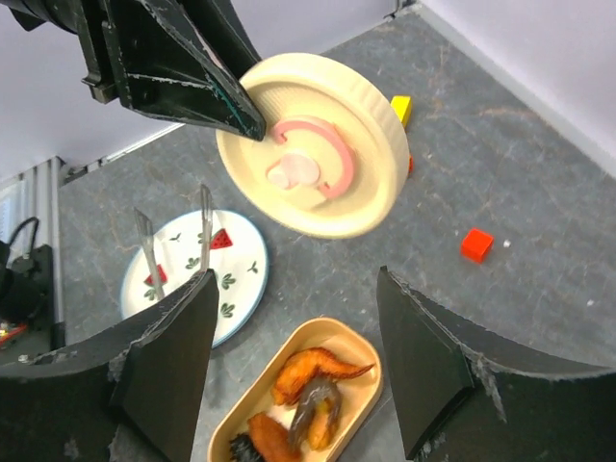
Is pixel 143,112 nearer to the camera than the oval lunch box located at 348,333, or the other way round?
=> pixel 143,112
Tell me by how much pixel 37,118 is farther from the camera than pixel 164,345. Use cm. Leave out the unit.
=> 62.3
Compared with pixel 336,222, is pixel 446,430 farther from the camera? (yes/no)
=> no
